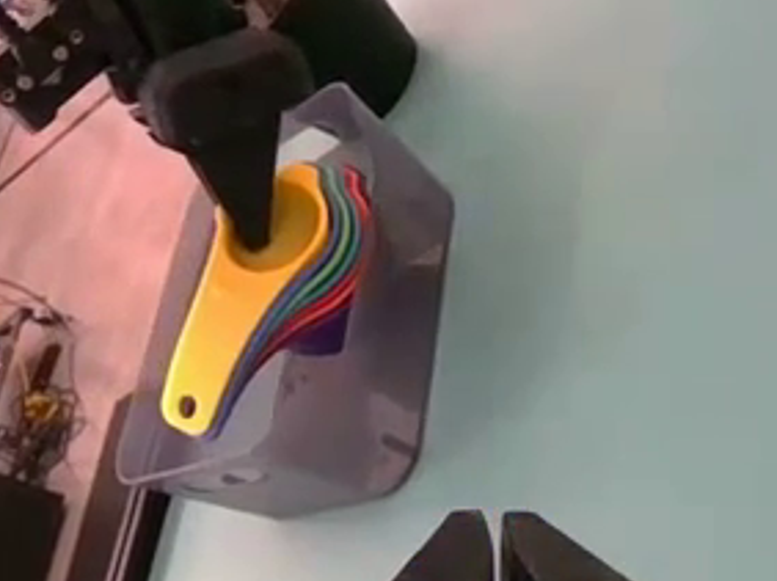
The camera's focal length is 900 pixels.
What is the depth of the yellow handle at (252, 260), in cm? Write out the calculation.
Physical size ≈ 12.8 cm
Edges: (163, 401), (312, 166)
Size in pixels = √((312 - 163)² + (401 - 166)²) = 278 px
Depth = focal length × physical size / size in pixels = 900 × 12.8 / 278 = 41.4 cm
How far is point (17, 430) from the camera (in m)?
3.025
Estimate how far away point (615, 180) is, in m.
0.390
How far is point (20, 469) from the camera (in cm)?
299.3
